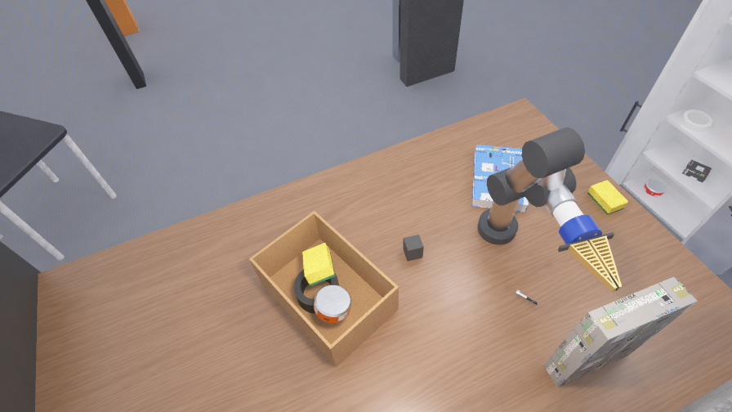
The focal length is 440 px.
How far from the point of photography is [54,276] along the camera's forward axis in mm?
1175

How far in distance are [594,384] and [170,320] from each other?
990 mm

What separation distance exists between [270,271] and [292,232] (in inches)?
4.89

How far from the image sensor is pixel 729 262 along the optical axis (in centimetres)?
174.3

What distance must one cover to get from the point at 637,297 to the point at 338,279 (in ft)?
2.14

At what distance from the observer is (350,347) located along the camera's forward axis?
38.54 inches

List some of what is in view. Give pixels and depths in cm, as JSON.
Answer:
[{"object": "can", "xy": [332, 303], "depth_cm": 98.8}, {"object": "sponge", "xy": [607, 197], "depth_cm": 120.2}, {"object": "block", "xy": [412, 248], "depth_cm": 111.0}, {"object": "box", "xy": [618, 330], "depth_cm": 72.6}]

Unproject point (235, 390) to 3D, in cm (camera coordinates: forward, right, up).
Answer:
(97.3, -28.9, -40.9)

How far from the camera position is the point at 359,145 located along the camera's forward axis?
238.4 cm

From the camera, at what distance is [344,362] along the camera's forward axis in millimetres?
998

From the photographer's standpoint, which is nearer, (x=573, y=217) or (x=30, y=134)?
(x=573, y=217)

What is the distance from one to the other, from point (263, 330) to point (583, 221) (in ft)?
2.48

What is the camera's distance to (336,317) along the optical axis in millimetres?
972

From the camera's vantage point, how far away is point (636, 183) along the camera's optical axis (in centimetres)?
211.7

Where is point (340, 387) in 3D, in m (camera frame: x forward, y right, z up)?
(0.966, -0.057, -0.399)

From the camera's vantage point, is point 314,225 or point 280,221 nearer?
point 314,225

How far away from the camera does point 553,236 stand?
3.848 feet
